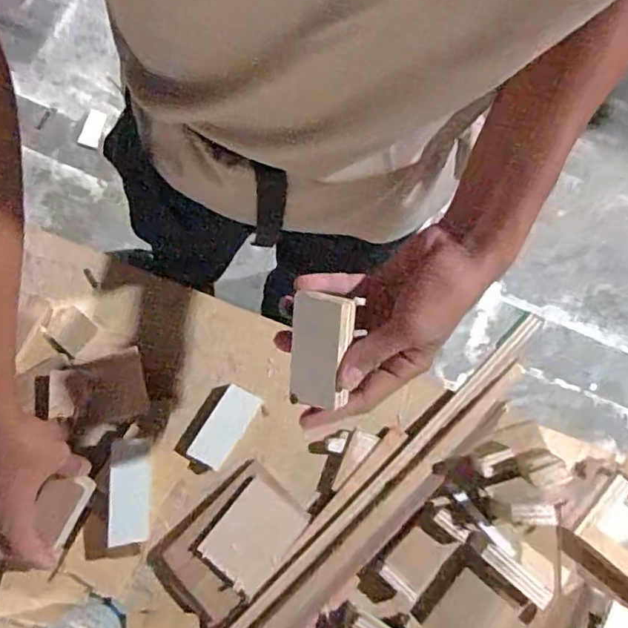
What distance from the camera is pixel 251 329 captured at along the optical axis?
2.008 feet

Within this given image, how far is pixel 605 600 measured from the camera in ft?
1.879

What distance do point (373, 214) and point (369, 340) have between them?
152 mm

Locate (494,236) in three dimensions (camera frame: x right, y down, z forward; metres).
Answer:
(0.112, -0.050, 0.372)

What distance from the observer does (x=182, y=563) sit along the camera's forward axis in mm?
564

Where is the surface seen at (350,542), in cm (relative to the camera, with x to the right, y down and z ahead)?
(3.2, 21.6, 57.7)

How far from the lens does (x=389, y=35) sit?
0.271 meters

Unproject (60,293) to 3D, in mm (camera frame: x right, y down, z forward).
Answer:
(-285, -25, 619)

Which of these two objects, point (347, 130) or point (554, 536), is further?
point (554, 536)

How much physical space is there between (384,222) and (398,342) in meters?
0.175

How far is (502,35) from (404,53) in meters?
0.045

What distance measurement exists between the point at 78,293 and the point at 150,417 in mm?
162

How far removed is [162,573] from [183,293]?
27.9 cm

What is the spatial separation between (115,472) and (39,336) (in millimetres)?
170

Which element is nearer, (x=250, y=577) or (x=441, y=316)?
(x=441, y=316)

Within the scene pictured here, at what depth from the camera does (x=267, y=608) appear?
21.93 inches

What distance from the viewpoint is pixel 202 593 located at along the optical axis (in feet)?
1.843

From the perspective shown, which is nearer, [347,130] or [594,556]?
[347,130]

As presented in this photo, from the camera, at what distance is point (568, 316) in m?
1.504

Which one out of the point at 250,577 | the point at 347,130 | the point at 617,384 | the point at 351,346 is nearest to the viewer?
the point at 347,130

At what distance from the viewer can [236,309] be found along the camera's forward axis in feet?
2.021

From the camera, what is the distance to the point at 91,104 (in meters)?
1.452

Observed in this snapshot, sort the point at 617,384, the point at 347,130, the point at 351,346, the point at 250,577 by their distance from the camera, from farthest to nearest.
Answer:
the point at 617,384 > the point at 250,577 > the point at 351,346 > the point at 347,130
